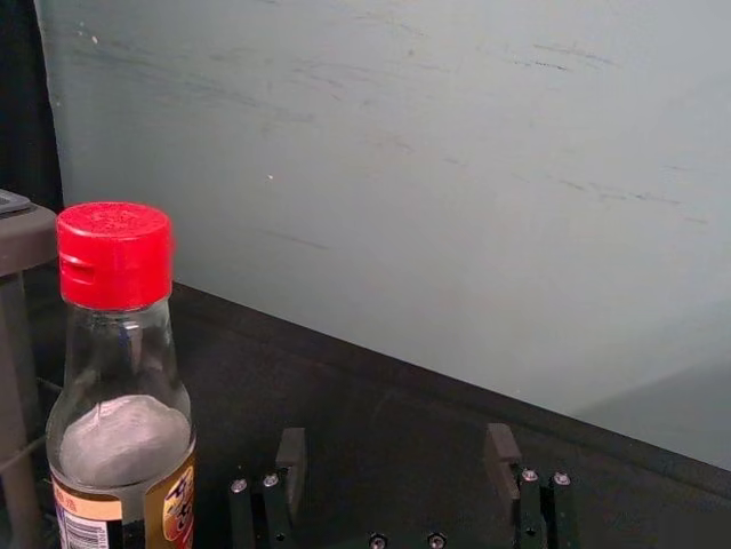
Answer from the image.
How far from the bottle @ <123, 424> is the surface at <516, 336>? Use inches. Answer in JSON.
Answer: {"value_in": 24.4}
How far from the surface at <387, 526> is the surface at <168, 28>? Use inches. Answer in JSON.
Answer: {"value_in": 28.2}
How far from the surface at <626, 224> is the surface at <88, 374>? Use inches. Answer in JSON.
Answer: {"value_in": 24.2}
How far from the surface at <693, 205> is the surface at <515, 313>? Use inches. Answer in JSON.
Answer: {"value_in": 10.2}
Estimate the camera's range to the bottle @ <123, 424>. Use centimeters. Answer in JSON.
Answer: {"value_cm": 14.0}
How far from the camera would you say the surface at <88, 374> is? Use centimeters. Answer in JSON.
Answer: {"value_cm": 13.7}
